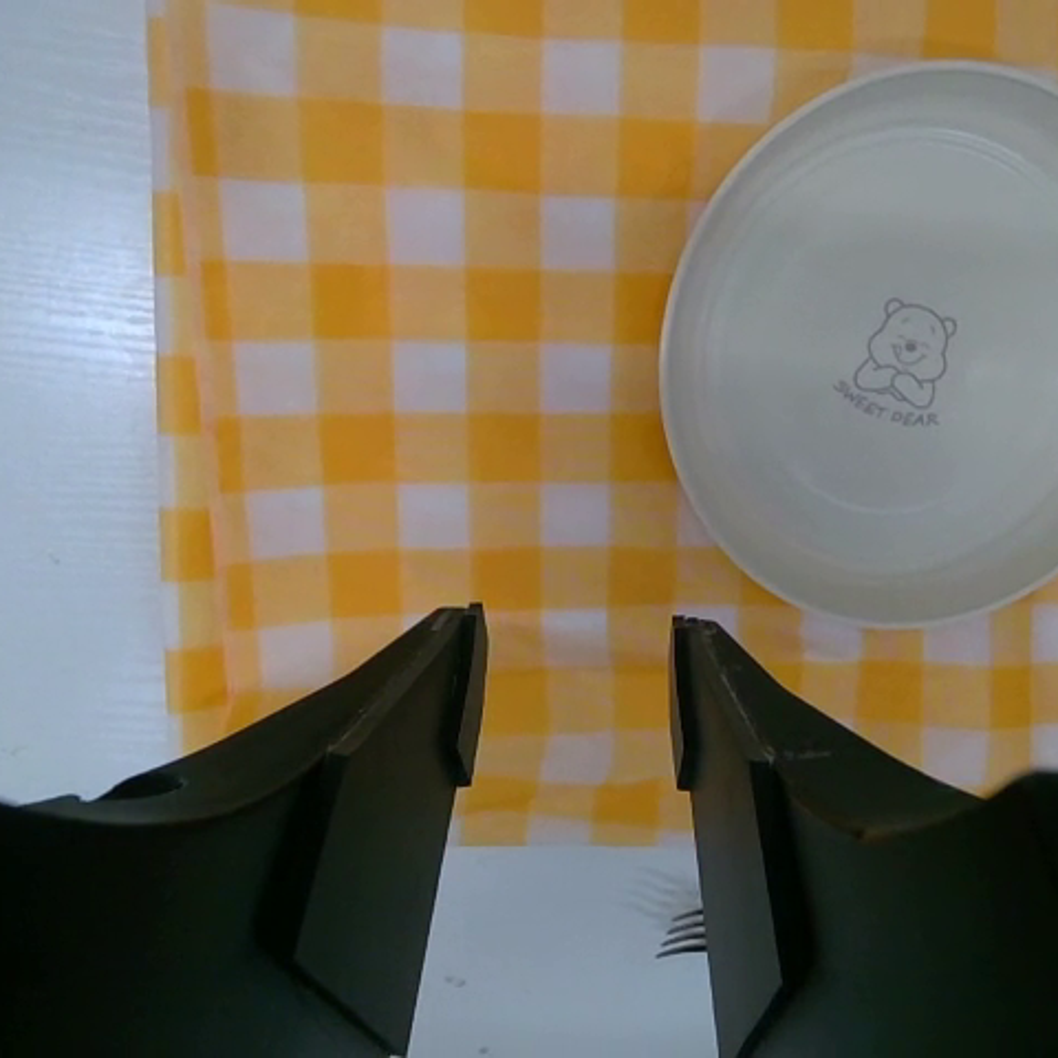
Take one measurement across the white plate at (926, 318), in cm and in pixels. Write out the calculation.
Real span ≈ 19.8 cm
Edge pixels: (852, 617), (995, 67)
Span in pixels = √((995 - 852)² + (617 - 67)²) = 568 px
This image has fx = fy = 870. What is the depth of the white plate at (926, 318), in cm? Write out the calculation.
Depth = focal length · real span / span in pixels = 870 · 19.8 / 568 = 30.3 cm
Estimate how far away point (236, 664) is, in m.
0.31
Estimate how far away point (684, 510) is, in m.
0.33
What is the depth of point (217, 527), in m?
0.30
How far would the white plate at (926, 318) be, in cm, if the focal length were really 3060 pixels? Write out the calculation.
Depth = focal length · real span / span in pixels = 3060 · 19.8 / 568 = 106.7 cm
